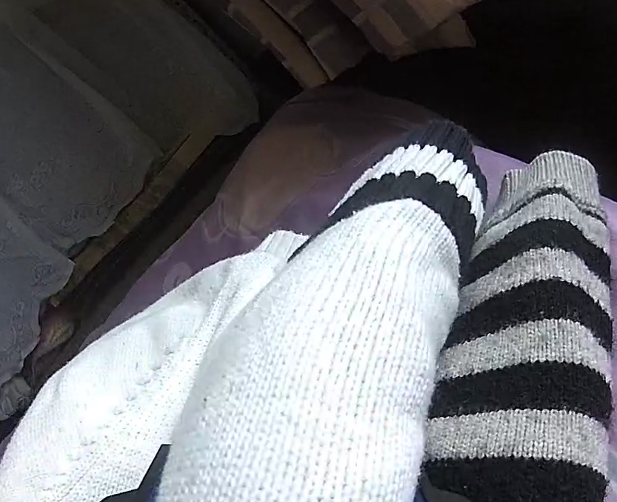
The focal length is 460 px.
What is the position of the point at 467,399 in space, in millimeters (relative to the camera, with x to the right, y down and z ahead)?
(42, 37, 109)

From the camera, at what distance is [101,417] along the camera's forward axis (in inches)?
5.79

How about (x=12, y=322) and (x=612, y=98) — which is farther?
(x=12, y=322)

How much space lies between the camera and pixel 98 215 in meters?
0.718

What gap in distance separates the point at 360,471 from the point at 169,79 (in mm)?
798

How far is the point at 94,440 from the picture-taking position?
13.7 cm

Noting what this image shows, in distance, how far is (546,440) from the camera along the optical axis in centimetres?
8.8

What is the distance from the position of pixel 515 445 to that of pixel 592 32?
0.346 metres

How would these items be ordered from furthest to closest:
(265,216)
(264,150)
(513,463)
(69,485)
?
(264,150), (265,216), (69,485), (513,463)

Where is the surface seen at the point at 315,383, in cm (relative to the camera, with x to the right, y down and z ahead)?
(0.1, 2.7, 9.0)

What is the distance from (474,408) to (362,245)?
0.167 feet

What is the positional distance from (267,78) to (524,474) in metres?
0.781

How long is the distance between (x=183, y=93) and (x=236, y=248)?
1.475 ft

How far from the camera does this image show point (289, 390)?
8.9cm

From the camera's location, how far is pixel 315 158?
44.0 centimetres

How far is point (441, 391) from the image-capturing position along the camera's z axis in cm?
11.6

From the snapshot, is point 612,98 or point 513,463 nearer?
point 513,463

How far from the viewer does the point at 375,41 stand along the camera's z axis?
38.4 cm

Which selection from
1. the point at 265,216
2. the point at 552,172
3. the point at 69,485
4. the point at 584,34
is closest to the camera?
the point at 69,485

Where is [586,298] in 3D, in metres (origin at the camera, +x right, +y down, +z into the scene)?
(0.079, 0.010, 0.113)

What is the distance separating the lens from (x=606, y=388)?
0.097 meters

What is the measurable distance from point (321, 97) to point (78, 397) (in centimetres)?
44.3

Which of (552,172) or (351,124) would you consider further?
(351,124)
